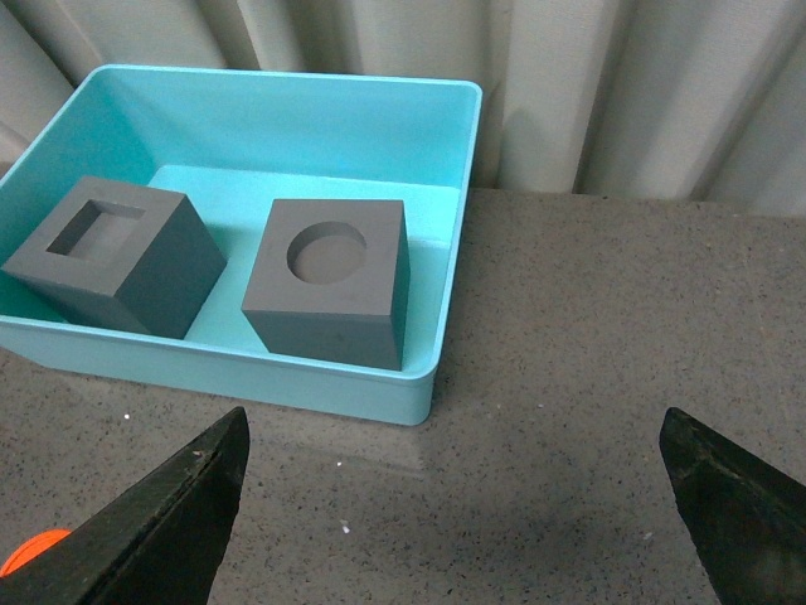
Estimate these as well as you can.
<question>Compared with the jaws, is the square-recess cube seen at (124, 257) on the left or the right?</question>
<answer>Left</answer>
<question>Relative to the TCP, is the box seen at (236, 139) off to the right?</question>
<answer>Nope</answer>
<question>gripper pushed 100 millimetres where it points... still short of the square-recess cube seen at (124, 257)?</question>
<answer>Yep</answer>
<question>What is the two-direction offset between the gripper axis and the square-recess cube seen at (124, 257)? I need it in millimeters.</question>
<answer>189 millimetres left, 63 millimetres down</answer>
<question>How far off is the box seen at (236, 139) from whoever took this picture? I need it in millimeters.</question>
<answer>441 millimetres</answer>
